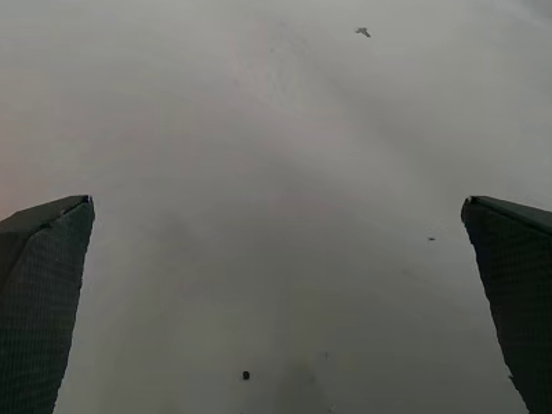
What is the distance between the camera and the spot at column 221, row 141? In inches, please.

7.0 inches

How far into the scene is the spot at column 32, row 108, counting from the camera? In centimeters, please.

17.4 centimeters

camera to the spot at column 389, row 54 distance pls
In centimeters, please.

23.4 centimeters

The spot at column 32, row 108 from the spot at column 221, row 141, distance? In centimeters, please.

6.5 centimeters

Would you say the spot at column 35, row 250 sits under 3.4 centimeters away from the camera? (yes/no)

no

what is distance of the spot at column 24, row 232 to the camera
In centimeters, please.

7.4 centimeters

